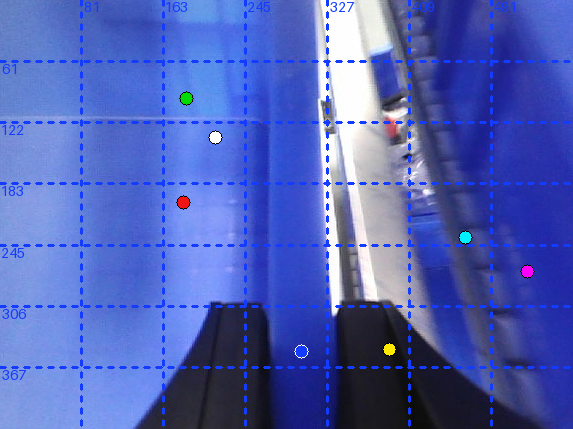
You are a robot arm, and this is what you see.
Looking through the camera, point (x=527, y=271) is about 27.6 centimeters away.
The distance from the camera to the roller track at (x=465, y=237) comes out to 35.2 centimeters.
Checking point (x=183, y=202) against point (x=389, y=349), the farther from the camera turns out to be point (x=183, y=202).
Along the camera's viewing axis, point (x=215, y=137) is 32.8 centimeters out.
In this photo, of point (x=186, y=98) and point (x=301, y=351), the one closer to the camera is point (x=301, y=351).
